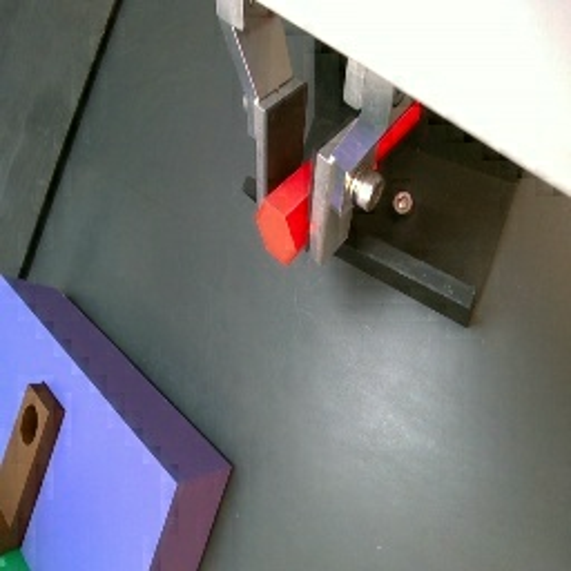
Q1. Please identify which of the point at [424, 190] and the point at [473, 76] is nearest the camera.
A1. The point at [473, 76].

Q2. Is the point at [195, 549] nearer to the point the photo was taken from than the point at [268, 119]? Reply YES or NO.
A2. NO.

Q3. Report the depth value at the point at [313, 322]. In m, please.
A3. 0.214 metres.

